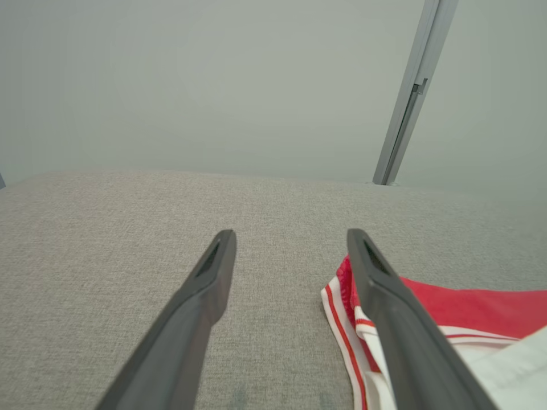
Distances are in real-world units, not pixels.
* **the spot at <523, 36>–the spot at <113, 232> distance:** 34.8 in
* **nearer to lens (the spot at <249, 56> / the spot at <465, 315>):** The spot at <465, 315>
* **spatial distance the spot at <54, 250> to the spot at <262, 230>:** 7.4 in
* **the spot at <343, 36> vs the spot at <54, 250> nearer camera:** The spot at <54, 250>
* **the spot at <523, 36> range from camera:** 22.7 in
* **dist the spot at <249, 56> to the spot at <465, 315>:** 24.4 in
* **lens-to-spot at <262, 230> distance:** 11.6 in
